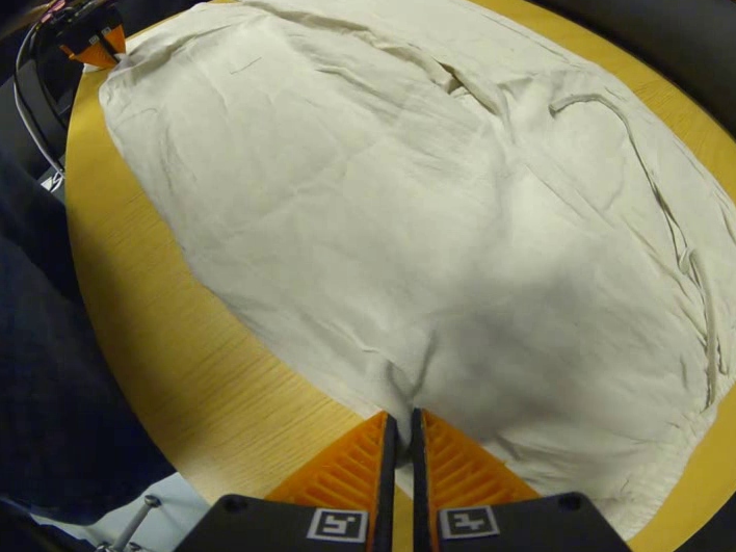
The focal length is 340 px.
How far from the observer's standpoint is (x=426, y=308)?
0.555ft

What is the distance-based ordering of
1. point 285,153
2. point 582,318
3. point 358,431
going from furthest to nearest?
point 285,153
point 582,318
point 358,431

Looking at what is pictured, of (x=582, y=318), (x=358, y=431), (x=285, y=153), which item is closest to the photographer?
(x=358, y=431)

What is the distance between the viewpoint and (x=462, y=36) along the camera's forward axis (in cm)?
24.8

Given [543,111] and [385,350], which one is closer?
[385,350]

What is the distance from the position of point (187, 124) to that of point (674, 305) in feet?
1.312

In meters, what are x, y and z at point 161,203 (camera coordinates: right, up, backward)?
(-0.153, 0.060, -0.208)

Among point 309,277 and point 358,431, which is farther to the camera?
point 309,277

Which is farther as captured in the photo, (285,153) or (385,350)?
(285,153)

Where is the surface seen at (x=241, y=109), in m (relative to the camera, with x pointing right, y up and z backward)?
(-0.102, 0.147, -0.220)

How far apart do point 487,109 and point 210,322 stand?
25.0cm

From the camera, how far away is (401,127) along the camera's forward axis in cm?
20.0

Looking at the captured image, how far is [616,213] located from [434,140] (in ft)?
0.454

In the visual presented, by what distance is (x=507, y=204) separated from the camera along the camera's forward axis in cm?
18.3

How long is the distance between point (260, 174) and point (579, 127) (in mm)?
246

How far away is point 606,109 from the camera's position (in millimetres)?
216

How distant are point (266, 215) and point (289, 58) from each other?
186mm

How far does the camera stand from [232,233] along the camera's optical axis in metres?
0.191

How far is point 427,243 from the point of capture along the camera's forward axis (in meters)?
0.178

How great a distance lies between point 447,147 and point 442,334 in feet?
0.429

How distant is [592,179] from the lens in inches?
7.40

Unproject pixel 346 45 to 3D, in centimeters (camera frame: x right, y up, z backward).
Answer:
(-2.6, 23.8, -23.5)

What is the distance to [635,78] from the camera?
0.820ft
